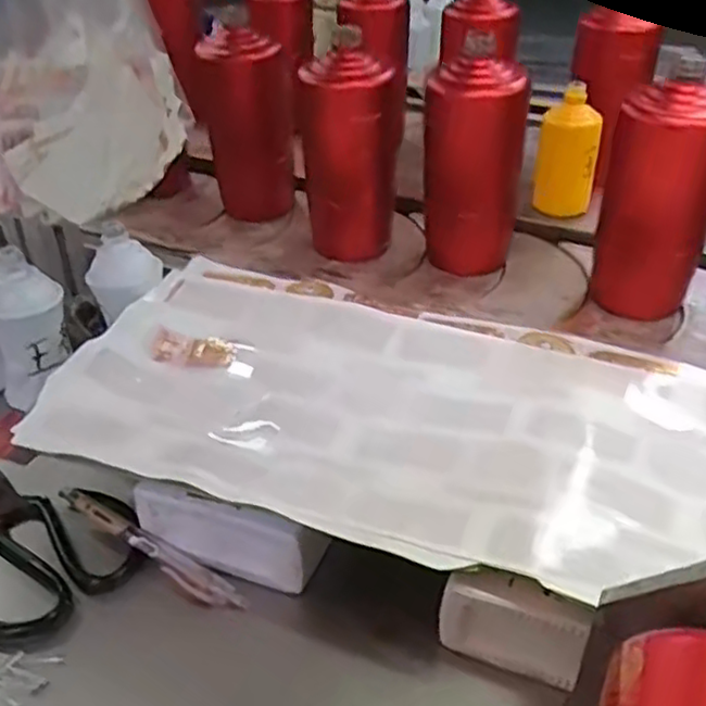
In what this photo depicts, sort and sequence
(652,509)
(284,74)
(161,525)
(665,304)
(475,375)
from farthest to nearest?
(284,74) > (665,304) > (475,375) > (161,525) > (652,509)

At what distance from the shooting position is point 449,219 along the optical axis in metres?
0.650

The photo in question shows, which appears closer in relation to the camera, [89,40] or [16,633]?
[16,633]

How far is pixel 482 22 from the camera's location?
796 millimetres

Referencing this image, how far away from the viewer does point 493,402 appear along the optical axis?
1.509ft

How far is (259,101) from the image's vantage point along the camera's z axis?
696 millimetres

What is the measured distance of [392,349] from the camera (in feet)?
1.701

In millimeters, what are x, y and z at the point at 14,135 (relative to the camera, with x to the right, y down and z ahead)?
(-212, -137, 472)

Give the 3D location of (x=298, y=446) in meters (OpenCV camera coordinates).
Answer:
(-0.033, 0.056, 0.449)

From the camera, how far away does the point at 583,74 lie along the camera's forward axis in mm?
760

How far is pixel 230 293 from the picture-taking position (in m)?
0.579

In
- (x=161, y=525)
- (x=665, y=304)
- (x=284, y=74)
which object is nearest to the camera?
(x=161, y=525)

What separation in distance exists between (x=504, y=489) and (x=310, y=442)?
0.389ft

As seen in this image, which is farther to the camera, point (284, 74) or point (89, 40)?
point (284, 74)

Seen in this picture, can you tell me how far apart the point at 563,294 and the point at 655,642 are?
427 mm

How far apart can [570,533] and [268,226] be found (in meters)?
0.484

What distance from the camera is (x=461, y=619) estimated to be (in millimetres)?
372

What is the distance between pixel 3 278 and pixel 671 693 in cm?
47.4

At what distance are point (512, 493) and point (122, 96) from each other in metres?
0.354

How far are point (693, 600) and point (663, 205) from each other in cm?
34.9

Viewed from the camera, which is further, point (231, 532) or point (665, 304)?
point (665, 304)

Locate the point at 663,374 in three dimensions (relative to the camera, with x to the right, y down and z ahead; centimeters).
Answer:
(20.2, 1.4, 49.0)

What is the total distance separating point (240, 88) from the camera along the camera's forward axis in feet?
2.251
